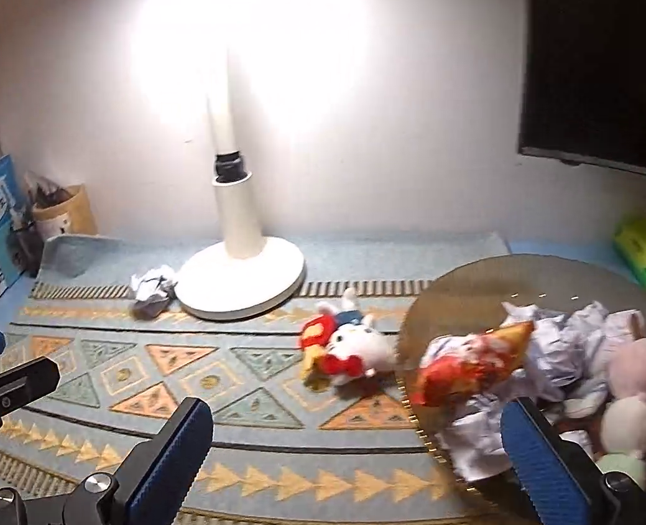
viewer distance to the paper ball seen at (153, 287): 39.0 cm.
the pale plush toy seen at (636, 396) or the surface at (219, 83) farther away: The surface at (219, 83).
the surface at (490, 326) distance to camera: 32.2 cm.
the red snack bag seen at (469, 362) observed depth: 21.0 cm.
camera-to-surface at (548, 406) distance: 21.9 cm.
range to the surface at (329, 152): 46.1 cm.
